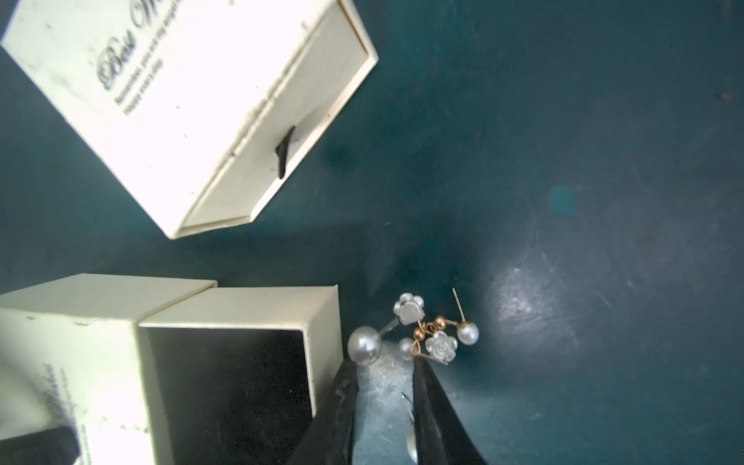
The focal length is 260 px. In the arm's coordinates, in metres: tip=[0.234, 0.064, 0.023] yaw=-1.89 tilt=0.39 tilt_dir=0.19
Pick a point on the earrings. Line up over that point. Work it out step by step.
Earrings: pixel (426, 333)
Where the gripper would land: (381, 357)
Offset right in the picture: about 0.017 m
Offset up in the picture: about 0.011 m
Picture right, in the arm's axes = (cos(yaw), sin(yaw)) = (cos(-1.89), sin(-1.89)) = (-0.314, -0.949)
Picture up, in the arm's axes = (-sin(yaw), cos(yaw)) = (0.949, -0.314)
Move = offset right * picture right + offset up * picture up = 0.017 * (-0.314, -0.949) + 0.011 * (0.949, -0.314) = (0.005, -0.020) m
Target = tip + move = (0.234, 0.064) + (0.005, -0.020) = (0.239, 0.044) m
Length of the move = sqrt(0.005^2 + (-0.020)^2) = 0.021 m
Lined up already (within 0.02 m)? 0.021 >= 0.02, so no
